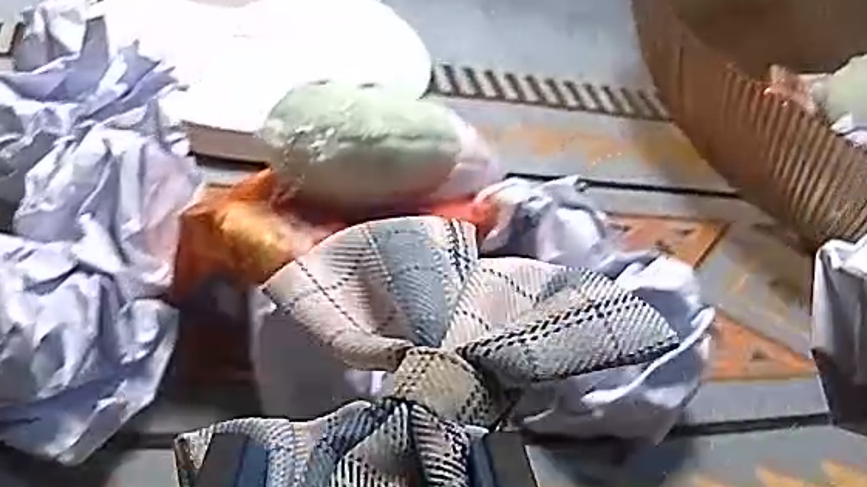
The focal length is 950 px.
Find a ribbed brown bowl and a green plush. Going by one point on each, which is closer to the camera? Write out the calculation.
Ribbed brown bowl: at (725, 10), depth ≈ 50.1 cm
Green plush: at (339, 143), depth ≈ 23.3 cm
Depths: 23.3 < 50.1
Answer: green plush
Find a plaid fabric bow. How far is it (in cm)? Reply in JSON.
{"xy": [365, 484], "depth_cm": 12.5}
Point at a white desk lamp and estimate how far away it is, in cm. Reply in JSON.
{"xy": [244, 23], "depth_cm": 38.6}
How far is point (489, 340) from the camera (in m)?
0.140
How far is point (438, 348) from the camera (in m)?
0.136
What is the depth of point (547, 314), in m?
0.148
